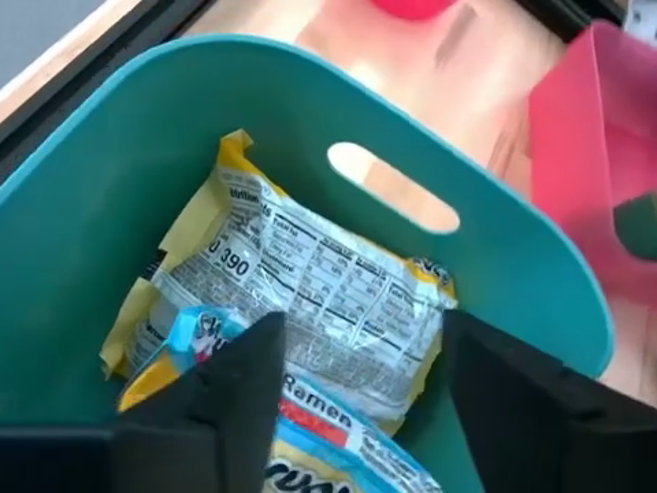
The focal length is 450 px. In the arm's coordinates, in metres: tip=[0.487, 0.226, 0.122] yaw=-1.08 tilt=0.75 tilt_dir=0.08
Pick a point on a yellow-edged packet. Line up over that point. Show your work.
Yellow-edged packet: at (310, 301)
Going straight down, the gripper lands at: (295, 353)
Gap right in the picture ≈ 0.004 m
Gap up in the picture ≈ 0.018 m
Picture right, in the arm's axes = (cos(yaw), sin(yaw)) = (cos(-1.08), sin(-1.08)) = (0.471, -0.882)
Picture up, in the arm's axes = (-sin(yaw), cos(yaw)) = (0.882, 0.471)
Move = gap right × picture right + gap up × picture up = 0.004 × (0.471, -0.882) + 0.018 × (0.882, 0.471) = (0.018, 0.005) m
New position = tip + move = (0.487, 0.226) + (0.018, 0.005) = (0.505, 0.231) m
Length of the move = √(0.018² + 0.005²) = 0.019 m
Already lined up (within 0.02 m)? 0.019 < 0.02, so yes
